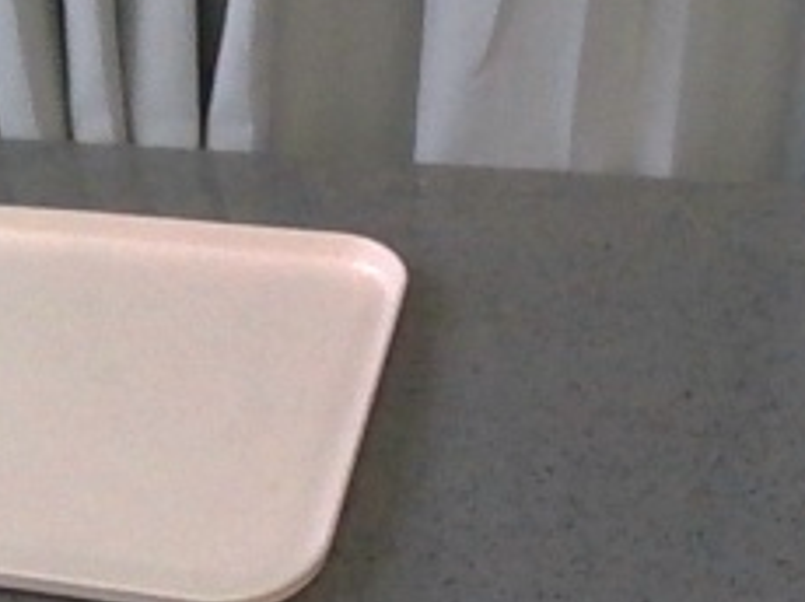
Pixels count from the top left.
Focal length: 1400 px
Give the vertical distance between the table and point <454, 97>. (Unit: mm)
It's 47 mm up.
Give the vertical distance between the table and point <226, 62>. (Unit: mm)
Its height is 56 mm.
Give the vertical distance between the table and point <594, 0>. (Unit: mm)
Its height is 103 mm.
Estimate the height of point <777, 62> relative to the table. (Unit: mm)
It's 65 mm up.
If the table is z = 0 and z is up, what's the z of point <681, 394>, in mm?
Its height is 0 mm.
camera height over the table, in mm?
The camera is at 312 mm.
